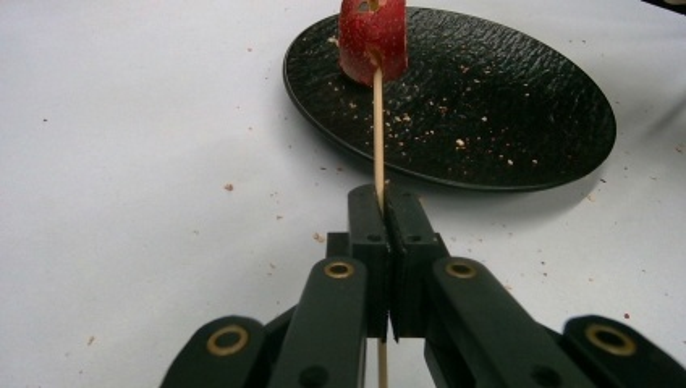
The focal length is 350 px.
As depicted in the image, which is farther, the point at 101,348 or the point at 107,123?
the point at 107,123

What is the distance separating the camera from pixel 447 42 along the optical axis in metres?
0.280

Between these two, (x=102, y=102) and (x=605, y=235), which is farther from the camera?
(x=102, y=102)

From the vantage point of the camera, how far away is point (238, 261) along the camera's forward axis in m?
0.152

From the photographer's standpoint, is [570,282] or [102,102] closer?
[570,282]

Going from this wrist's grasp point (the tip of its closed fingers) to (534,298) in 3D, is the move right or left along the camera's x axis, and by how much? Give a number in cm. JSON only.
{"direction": "right", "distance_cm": 7.4}

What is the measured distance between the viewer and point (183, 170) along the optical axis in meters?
0.183

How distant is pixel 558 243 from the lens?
0.173m

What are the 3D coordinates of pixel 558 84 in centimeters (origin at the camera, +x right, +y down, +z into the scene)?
(15.0, -7.6, 24.3)

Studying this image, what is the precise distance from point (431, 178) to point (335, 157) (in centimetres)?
6.0

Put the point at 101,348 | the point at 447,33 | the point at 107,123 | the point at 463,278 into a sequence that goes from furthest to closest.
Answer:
the point at 447,33, the point at 107,123, the point at 101,348, the point at 463,278

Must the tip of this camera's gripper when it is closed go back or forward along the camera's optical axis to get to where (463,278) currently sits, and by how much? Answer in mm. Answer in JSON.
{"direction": "back", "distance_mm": 45}

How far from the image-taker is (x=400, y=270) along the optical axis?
78 mm

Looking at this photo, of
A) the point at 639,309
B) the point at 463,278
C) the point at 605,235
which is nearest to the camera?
the point at 463,278

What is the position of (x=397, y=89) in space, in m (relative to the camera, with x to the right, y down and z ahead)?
(0.036, -0.070, 0.235)

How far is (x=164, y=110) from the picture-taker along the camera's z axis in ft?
0.704

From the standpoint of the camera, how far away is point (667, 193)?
8.01 inches

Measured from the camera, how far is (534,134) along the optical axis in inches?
8.25

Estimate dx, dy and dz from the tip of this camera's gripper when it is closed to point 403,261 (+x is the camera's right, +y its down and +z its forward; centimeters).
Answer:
(0.4, 0.7, -3.7)

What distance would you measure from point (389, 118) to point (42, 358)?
18.9 cm

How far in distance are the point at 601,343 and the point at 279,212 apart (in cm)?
13.7

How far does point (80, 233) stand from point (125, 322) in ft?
0.170

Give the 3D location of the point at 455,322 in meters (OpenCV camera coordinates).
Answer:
(0.019, 0.022, 0.060)

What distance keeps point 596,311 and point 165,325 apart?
177 mm

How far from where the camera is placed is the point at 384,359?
0.295ft

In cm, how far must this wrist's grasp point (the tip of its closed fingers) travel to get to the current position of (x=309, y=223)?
6.0

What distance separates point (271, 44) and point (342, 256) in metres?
0.250
